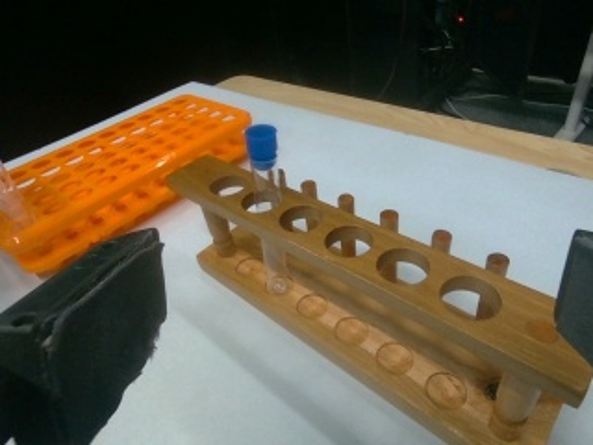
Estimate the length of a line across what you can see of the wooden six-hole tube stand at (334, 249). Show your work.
Real size ≈ 24.2 cm
Opposite edges: (204, 157), (559, 407)
Size in the image = √((559 - 204)² + (407 - 157)²) = 434 px
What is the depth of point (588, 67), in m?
1.39
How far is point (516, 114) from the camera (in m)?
1.78
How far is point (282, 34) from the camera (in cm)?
168.6
